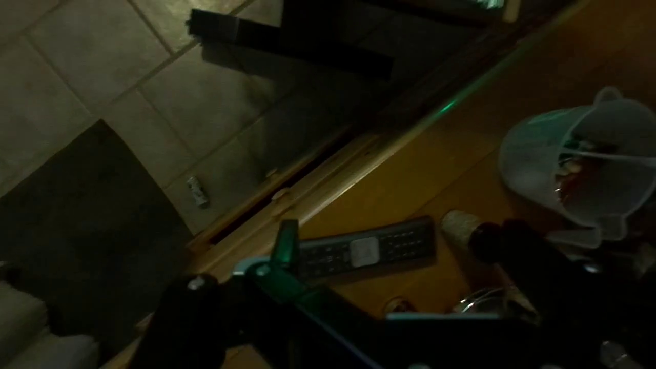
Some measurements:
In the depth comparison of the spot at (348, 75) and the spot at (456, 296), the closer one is the spot at (456, 296).
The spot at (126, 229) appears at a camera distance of 4.2 feet.
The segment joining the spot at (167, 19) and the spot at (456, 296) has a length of 3.8 feet.
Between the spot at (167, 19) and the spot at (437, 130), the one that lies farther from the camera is the spot at (167, 19).
